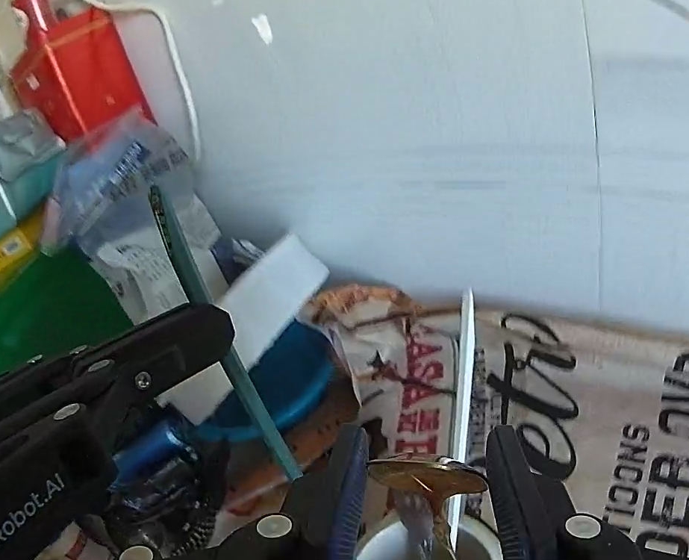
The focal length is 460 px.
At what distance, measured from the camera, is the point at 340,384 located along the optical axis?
0.40 meters

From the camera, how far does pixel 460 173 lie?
32.2 cm

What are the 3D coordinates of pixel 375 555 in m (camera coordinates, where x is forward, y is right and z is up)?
(0.219, 0.012, -0.149)

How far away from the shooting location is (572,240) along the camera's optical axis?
0.30 m

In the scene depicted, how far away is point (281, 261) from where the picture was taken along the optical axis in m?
0.34

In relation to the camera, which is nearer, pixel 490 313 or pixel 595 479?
pixel 595 479

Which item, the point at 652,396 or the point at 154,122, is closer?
the point at 652,396

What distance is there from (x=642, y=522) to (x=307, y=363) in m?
0.30

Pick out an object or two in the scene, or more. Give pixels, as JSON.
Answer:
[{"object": "white stick-like utensil", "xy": [463, 385]}, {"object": "brass-coloured spoon", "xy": [428, 477]}]

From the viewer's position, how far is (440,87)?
0.938 feet

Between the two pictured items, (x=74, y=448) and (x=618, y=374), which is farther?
(x=618, y=374)

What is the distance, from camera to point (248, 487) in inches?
13.92

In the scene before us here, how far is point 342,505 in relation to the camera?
0.08 metres

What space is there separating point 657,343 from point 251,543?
0.32 meters

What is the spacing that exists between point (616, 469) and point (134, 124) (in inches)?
19.86

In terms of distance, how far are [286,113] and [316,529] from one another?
34.9cm

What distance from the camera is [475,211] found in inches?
13.27

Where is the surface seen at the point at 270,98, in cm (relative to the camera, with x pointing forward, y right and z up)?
(36.6, -6.6, 15.2)
